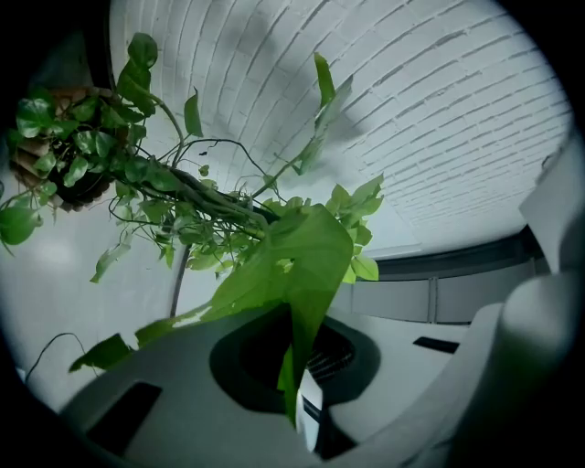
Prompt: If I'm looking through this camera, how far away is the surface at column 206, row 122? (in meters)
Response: 0.455 m

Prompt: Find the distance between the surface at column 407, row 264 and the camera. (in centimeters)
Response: 190.9 cm

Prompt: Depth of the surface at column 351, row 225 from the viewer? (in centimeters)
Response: 41.5 cm

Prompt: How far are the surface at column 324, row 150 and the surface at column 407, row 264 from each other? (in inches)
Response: 96.3 in

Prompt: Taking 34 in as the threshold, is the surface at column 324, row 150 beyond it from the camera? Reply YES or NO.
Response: NO

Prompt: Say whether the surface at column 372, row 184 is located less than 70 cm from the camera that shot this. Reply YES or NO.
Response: YES

